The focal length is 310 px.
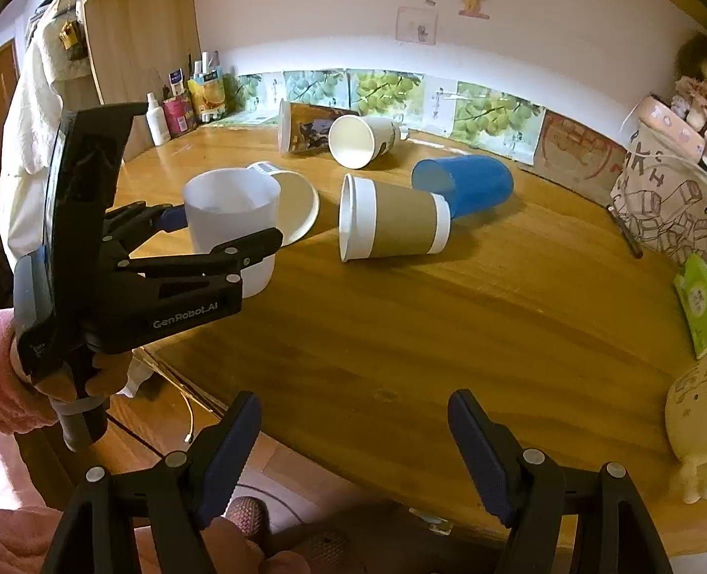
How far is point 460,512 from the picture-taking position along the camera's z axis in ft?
0.433

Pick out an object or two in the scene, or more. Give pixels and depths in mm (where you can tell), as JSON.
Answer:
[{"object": "brown-sleeved paper cup", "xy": [391, 220], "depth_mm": 224}, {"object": "printed clear-lidded cup", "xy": [301, 127]}, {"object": "white paper cup", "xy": [361, 142], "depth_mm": 357}, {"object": "blue plastic cup", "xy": [467, 184], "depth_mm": 269}]

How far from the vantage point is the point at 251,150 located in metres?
0.452

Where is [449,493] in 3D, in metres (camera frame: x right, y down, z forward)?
(0.055, 0.116, 0.140)

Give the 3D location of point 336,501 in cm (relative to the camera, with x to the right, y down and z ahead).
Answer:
(-4.8, 59.3, 71.1)

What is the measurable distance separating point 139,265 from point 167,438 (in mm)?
977

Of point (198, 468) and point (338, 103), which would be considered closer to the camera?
point (198, 468)

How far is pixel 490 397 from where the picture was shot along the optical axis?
0.589 feet

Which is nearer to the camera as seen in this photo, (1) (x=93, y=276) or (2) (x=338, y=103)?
(1) (x=93, y=276)

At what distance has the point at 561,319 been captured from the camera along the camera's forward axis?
22.0cm

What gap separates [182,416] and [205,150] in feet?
2.705

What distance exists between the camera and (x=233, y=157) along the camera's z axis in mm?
439

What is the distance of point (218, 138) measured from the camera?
51.7 cm

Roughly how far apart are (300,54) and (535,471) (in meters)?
0.701

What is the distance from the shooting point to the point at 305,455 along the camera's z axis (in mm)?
161

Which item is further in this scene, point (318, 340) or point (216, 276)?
point (318, 340)

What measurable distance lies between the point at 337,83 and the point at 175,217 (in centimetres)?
48.6

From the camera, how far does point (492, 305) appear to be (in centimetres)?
23.1
